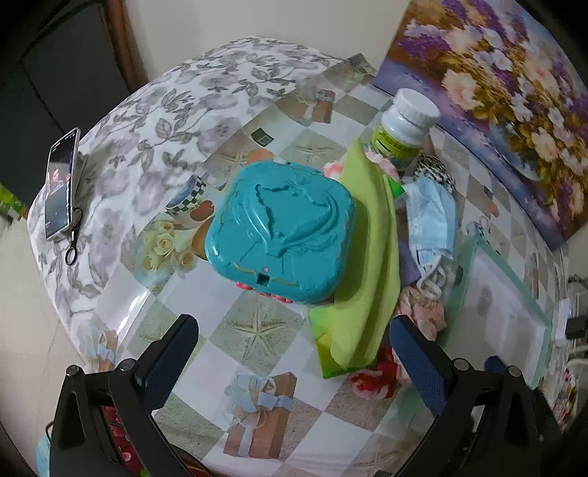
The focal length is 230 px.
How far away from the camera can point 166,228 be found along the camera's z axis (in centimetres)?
19.9

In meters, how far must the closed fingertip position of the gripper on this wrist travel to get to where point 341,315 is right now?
0.039

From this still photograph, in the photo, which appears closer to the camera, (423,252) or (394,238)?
(394,238)

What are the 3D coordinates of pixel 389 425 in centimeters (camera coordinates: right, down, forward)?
(9.8, 17.6, 16.2)

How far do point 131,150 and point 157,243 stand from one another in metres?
0.176

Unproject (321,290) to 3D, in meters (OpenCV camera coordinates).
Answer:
(0.015, 0.021, 0.118)

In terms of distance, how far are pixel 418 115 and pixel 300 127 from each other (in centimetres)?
15.4

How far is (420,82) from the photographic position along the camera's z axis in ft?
0.895

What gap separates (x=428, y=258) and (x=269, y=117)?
0.248 meters

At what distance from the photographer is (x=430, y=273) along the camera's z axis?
0.589 feet

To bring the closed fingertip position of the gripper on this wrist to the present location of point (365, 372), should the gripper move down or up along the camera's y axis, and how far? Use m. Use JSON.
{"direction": "down", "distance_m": 0.066}

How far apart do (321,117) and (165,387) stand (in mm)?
333

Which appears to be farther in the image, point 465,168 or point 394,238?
point 465,168

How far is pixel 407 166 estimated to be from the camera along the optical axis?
0.800ft

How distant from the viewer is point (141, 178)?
0.224 metres

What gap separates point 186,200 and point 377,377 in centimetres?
25.0

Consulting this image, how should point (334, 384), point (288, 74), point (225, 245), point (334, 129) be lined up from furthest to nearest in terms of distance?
point (288, 74) → point (334, 129) → point (334, 384) → point (225, 245)

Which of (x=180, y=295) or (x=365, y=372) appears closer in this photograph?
(x=365, y=372)

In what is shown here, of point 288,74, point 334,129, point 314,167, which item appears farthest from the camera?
point 288,74

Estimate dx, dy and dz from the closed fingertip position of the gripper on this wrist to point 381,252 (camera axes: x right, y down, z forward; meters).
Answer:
(0.063, -0.034, 0.021)

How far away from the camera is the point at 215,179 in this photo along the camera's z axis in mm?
226

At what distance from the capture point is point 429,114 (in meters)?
0.161

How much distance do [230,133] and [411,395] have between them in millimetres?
373

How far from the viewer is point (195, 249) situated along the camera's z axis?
199 millimetres

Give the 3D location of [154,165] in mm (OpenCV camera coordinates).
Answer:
(-176, -110, 231)

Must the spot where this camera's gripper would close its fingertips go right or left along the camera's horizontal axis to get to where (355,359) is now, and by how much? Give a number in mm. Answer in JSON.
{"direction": "right", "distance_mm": 48}

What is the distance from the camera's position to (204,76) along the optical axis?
0.304m
